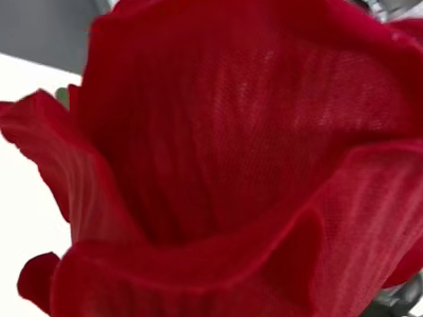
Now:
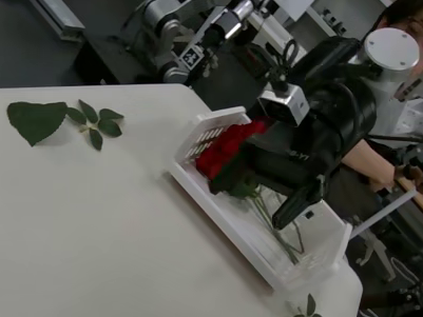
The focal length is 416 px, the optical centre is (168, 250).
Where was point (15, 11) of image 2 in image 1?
out of view
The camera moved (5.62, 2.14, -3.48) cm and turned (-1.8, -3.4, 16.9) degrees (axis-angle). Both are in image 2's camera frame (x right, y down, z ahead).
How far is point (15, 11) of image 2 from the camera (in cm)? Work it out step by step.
Match in image 1: out of view, so can't triangulate
Estimated depth ≈ 237.2 cm
